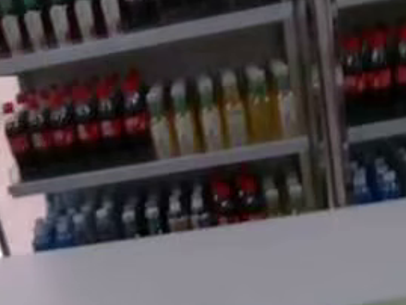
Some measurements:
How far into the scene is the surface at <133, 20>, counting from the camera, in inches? Approx. 54.5 in
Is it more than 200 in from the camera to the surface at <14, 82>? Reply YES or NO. NO
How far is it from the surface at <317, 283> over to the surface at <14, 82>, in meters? Approx. 1.644 m
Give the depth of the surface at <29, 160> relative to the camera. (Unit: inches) Approx. 57.0 in
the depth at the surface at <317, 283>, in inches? Approx. 21.6 in
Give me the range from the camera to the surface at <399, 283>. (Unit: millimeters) Approx. 526 mm
